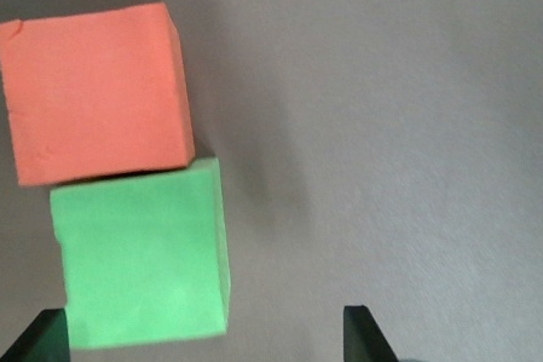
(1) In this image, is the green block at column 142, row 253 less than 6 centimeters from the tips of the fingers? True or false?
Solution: true
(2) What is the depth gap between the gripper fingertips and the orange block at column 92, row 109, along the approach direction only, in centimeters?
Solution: 0.7 centimeters
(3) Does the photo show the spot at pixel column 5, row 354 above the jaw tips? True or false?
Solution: false
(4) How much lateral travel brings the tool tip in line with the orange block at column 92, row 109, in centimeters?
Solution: left by 4.0 centimeters
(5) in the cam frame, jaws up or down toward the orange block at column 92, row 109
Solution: up
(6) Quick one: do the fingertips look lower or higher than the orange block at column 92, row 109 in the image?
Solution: lower
